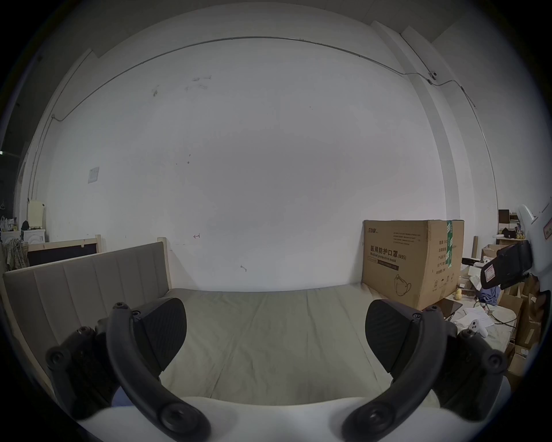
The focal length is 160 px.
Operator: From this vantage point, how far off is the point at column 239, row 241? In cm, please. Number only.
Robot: 110.4
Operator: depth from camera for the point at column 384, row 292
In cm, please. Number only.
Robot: 87.7
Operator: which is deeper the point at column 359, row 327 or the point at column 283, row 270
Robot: point at column 283, row 270
